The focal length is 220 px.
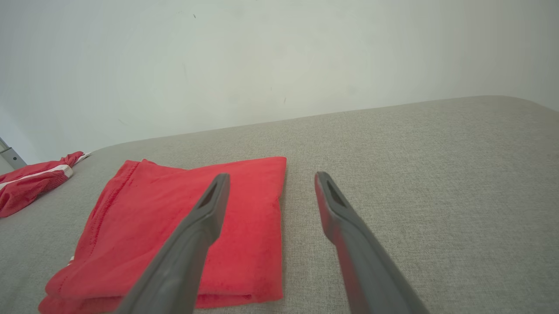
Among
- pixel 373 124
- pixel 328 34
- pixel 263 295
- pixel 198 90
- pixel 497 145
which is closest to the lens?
pixel 263 295

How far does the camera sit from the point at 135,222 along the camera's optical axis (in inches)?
7.84

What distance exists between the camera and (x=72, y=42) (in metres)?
0.603

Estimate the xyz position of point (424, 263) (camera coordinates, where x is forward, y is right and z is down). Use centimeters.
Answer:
(16.1, 11.0, 7.0)

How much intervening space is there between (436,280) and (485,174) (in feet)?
0.463

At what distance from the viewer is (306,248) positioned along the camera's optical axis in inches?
7.39

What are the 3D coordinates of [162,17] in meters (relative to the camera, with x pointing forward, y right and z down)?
(0.540, -0.308, -0.406)

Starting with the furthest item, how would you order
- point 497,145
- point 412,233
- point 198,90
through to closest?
point 198,90 > point 497,145 > point 412,233

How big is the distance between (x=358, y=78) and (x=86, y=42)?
79.1 centimetres

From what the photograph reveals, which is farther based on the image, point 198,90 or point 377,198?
point 198,90

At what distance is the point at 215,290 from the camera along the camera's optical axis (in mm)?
157

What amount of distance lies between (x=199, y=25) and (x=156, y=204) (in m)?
0.532

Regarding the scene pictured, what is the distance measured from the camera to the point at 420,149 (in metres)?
0.268

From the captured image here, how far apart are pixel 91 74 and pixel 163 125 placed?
26.3 centimetres

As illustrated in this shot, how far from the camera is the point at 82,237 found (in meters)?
0.205

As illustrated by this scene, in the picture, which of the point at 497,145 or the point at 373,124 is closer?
the point at 497,145

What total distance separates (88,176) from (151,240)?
0.996ft

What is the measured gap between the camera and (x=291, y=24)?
0.510 meters

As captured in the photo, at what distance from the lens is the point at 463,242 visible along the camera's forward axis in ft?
0.544

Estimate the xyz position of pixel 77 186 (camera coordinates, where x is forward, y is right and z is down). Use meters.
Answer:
(0.352, -0.350, 0.023)

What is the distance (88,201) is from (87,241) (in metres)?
0.143

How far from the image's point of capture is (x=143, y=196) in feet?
0.749

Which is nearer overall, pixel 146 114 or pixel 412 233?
pixel 412 233
